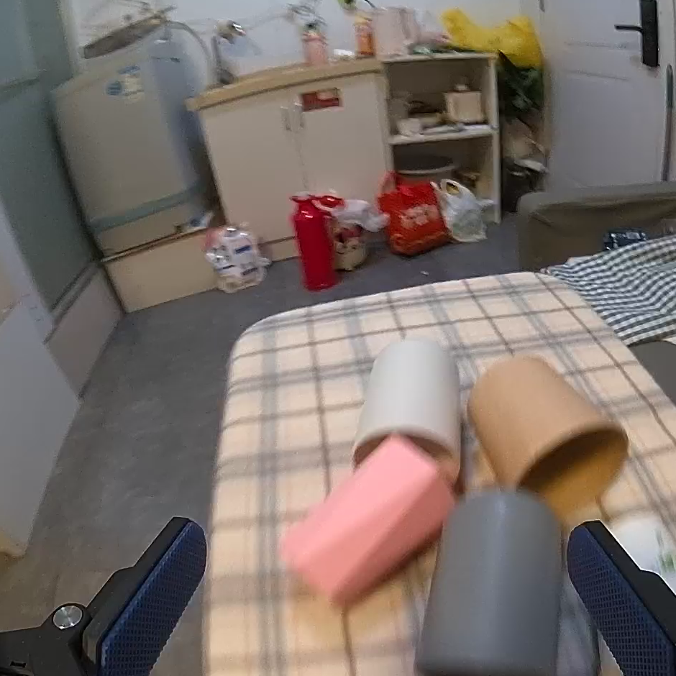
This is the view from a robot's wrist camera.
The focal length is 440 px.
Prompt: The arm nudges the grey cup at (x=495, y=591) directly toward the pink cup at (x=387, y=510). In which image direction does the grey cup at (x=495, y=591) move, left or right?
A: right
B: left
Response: B

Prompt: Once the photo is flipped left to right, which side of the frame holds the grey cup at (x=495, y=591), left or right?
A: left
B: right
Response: A

